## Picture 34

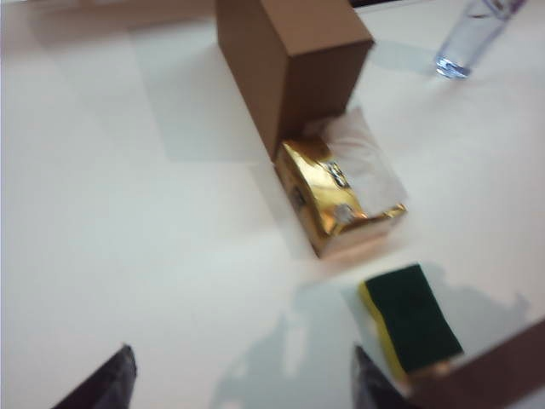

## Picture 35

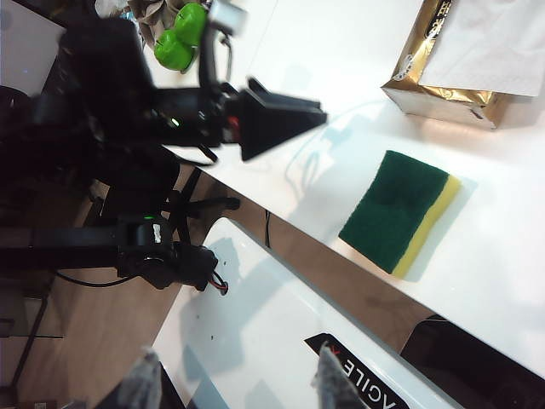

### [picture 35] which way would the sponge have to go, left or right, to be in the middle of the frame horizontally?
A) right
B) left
B) left

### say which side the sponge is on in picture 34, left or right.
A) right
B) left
A) right

